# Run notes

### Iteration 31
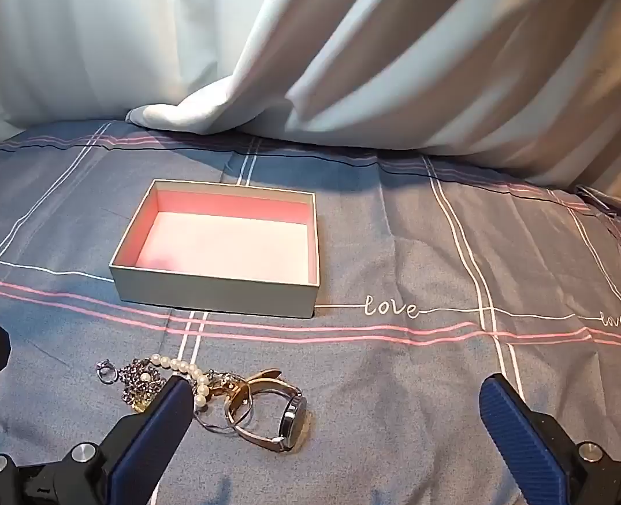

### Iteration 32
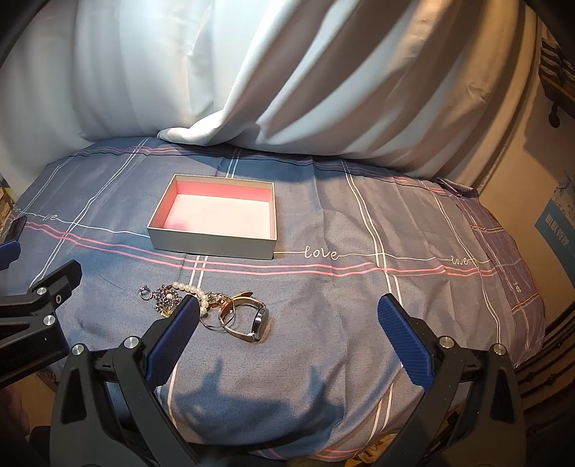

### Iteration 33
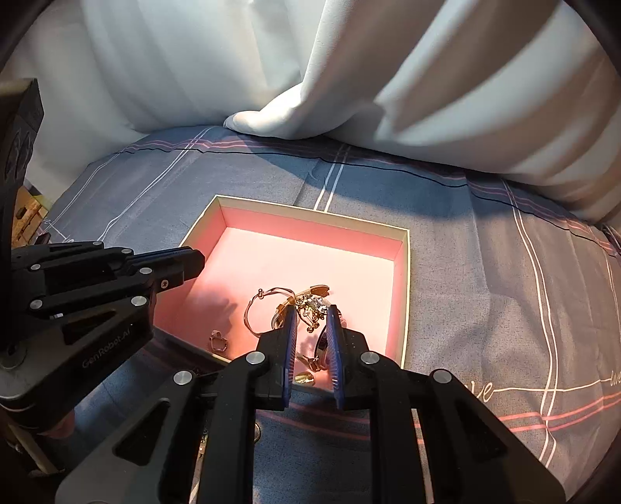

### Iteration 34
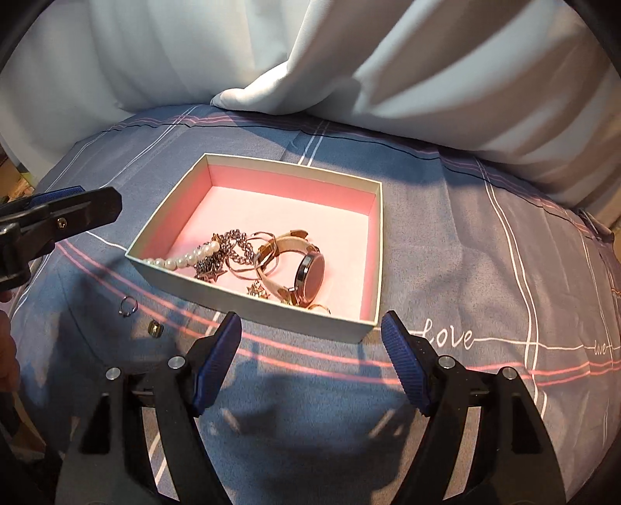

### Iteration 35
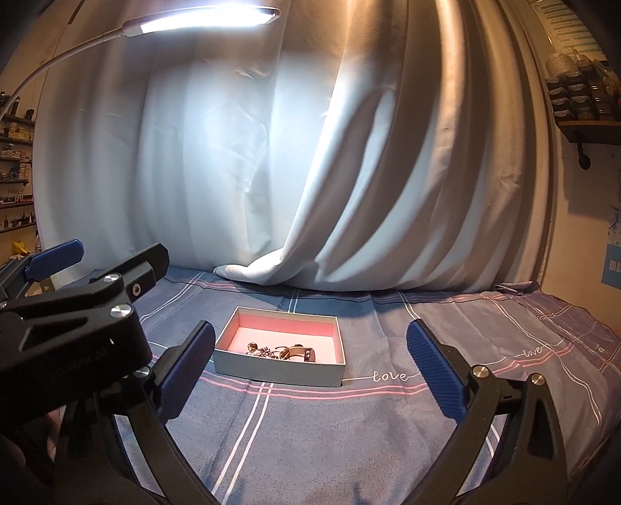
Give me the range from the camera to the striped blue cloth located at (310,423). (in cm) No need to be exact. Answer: The camera is 25 centimetres from the striped blue cloth located at (310,423).
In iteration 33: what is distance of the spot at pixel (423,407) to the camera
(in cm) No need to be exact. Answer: I'd say 6 centimetres.
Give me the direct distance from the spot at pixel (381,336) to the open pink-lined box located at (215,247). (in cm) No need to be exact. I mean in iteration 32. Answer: approx 27 centimetres
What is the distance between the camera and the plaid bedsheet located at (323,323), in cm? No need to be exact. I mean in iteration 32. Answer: 28 centimetres.
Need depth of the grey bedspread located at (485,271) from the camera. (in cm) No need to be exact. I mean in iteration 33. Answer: Roughly 21 centimetres.
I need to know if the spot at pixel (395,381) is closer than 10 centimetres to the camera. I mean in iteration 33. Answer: yes
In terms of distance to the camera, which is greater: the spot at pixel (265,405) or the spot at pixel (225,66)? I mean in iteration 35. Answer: the spot at pixel (225,66)
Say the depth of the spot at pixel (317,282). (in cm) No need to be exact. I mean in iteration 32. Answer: Estimated at 33 centimetres.
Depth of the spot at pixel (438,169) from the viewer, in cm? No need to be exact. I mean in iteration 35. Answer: Its depth is about 47 centimetres.
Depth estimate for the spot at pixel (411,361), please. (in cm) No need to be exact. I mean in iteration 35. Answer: Estimated at 37 centimetres.
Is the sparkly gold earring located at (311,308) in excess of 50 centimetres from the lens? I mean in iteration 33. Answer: no
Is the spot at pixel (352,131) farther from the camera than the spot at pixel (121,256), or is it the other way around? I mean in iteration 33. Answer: Probably the spot at pixel (352,131).
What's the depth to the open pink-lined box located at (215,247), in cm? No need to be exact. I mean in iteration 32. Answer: Approximately 32 centimetres.
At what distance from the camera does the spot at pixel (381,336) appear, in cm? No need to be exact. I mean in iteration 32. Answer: It's about 27 centimetres away.
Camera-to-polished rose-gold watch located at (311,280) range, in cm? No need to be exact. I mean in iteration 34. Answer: Around 18 centimetres.
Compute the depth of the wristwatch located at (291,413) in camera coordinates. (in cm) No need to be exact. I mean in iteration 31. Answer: About 23 centimetres.
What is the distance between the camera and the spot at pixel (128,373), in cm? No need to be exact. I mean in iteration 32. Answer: Somewhere near 5 centimetres.
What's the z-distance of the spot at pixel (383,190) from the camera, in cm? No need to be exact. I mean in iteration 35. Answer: Approximately 50 centimetres.
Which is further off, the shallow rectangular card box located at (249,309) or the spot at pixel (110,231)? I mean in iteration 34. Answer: The spot at pixel (110,231), it's more distant.
